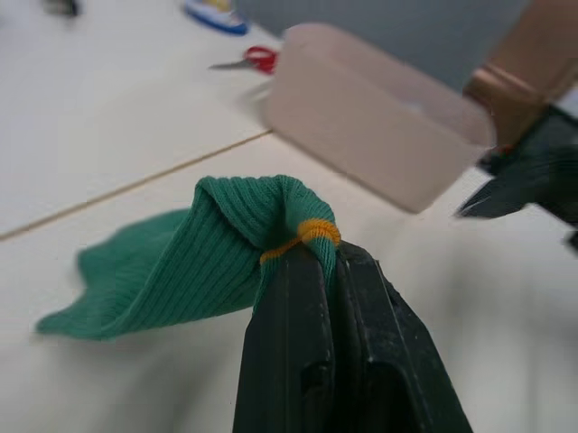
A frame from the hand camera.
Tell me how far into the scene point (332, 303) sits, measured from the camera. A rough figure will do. ~71mm
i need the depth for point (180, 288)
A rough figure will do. ~104mm
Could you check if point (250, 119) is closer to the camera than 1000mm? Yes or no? Yes
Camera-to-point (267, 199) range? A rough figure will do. ~97mm
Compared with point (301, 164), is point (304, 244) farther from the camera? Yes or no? No
